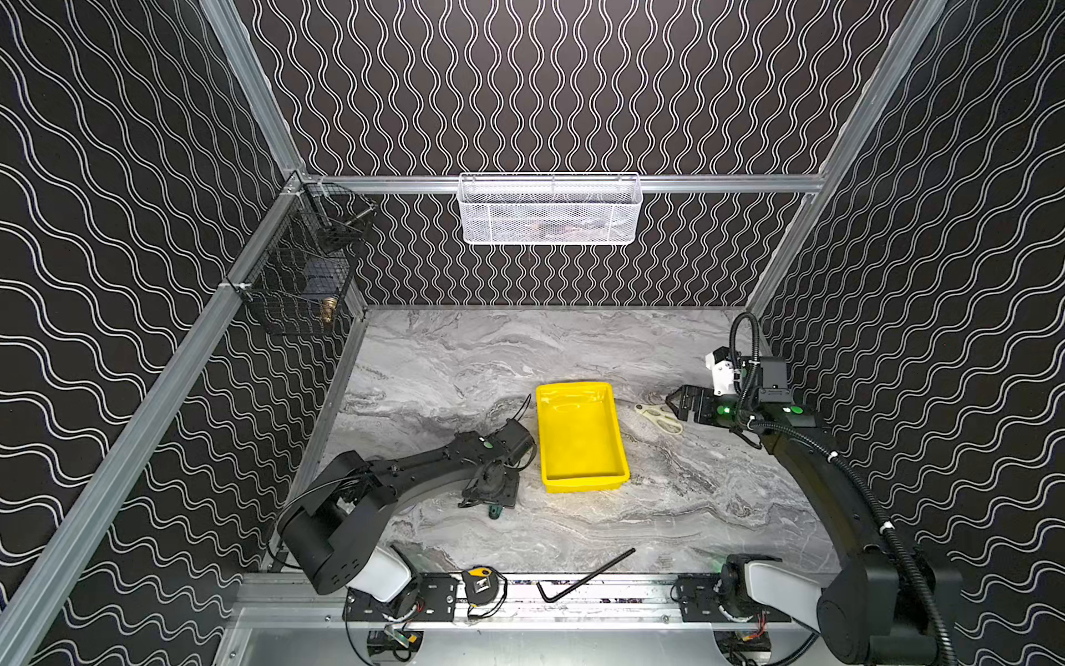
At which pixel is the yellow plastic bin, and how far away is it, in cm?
(582, 443), 94.0 cm
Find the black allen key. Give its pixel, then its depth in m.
(594, 573), 0.783 m
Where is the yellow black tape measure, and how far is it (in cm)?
(481, 582), 75.0 cm
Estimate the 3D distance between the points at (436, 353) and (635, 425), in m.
0.559
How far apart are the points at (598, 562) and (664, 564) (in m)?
0.127
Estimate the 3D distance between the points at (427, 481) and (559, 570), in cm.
41.3
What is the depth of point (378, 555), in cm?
54.5
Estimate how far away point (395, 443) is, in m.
0.960
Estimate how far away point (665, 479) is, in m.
0.907
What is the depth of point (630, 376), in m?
1.083
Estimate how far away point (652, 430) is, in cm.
98.4
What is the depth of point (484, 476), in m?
0.639
